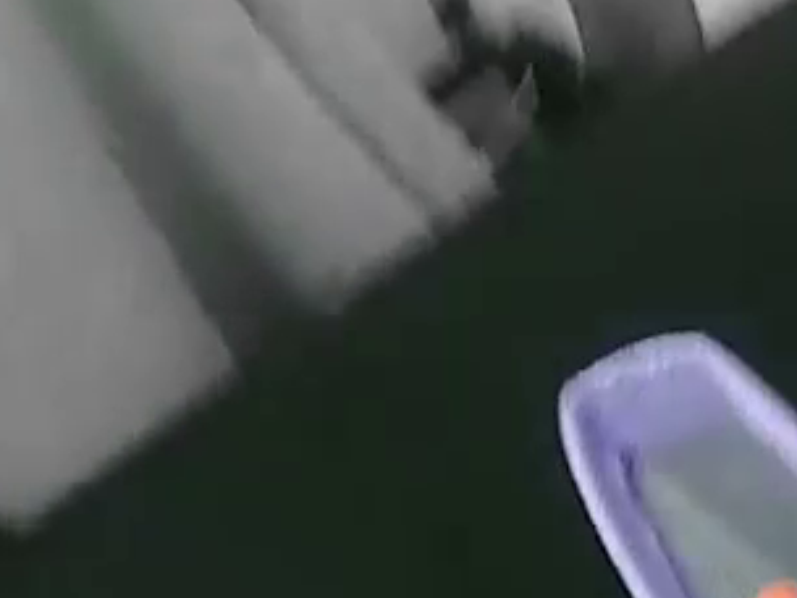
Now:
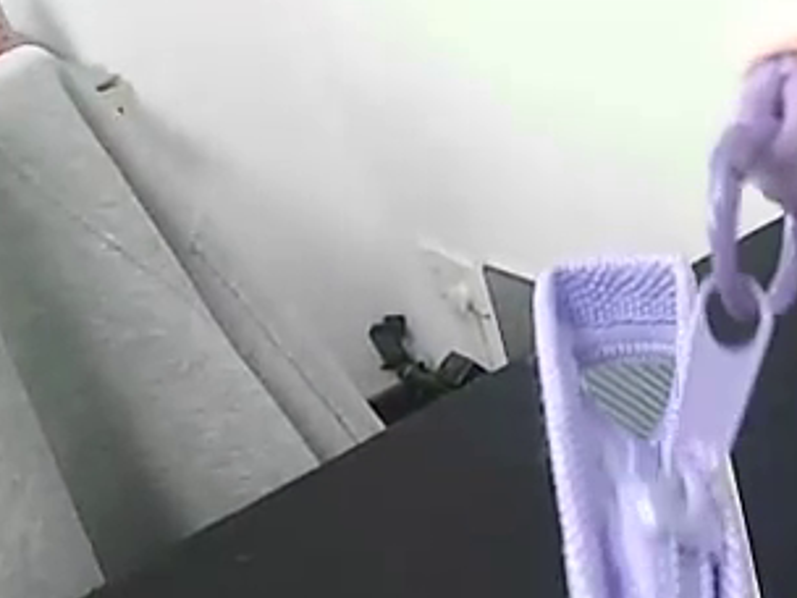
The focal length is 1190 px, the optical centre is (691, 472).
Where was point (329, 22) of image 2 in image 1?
out of view
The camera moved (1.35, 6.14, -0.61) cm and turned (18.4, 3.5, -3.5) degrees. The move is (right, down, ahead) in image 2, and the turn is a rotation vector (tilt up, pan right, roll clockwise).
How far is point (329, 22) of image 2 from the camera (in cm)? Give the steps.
In image 1: out of view, so can't triangulate
Depth by eye ≈ 167.5 cm
